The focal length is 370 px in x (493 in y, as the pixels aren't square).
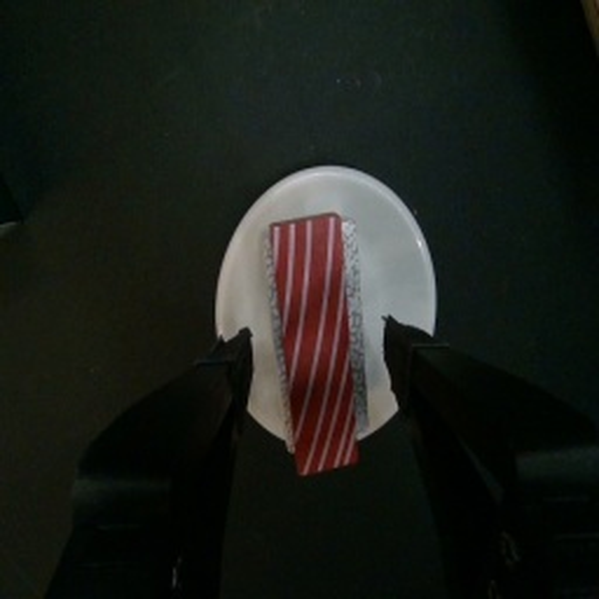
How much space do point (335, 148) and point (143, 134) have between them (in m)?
0.082

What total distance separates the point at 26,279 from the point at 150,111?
7.8cm

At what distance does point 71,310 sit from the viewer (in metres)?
0.163

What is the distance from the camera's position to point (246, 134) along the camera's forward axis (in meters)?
0.157

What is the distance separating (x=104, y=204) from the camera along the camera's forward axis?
6.19 inches

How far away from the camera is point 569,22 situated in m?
0.160

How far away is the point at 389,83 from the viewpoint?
0.158m

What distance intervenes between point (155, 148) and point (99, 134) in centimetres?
2.3

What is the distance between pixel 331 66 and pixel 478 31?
6.6 cm

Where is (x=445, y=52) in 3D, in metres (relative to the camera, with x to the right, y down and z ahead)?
(0.063, -0.080, 0.158)

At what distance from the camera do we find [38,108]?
0.490 feet

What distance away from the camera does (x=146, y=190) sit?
0.158 meters

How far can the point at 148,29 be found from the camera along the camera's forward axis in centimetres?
14.8

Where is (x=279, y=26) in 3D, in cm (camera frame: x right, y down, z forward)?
(-0.9, -8.4, 15.2)

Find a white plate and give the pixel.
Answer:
(403, 253)
